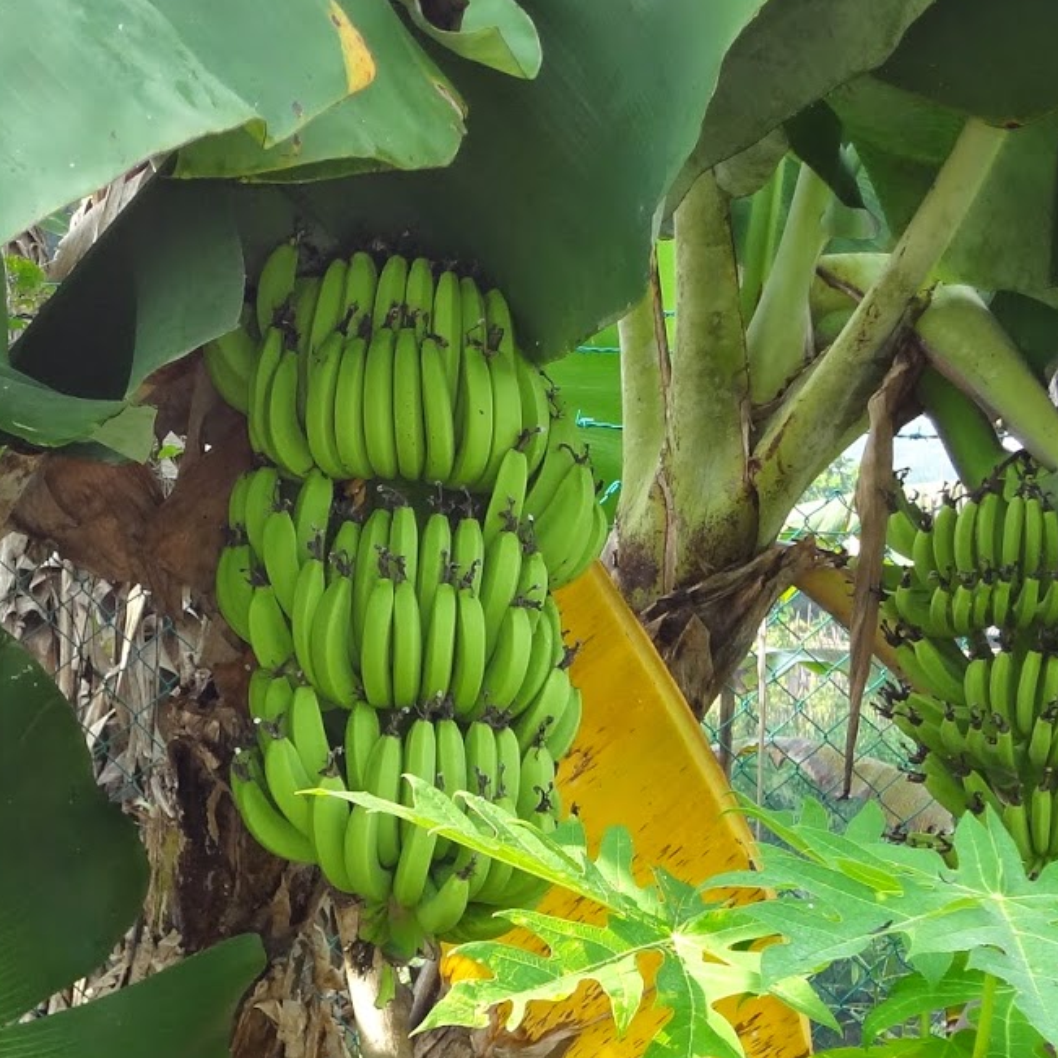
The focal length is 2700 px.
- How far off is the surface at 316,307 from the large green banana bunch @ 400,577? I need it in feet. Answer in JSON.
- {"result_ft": 0.9}
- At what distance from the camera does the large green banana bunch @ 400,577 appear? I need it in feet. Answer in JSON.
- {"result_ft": 7.6}
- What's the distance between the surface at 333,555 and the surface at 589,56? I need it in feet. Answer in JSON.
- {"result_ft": 1.5}
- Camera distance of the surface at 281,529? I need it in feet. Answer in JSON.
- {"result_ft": 7.8}
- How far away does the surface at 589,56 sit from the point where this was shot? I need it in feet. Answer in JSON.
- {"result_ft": 7.4}
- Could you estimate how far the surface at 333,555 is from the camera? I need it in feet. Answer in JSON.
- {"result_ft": 7.7}
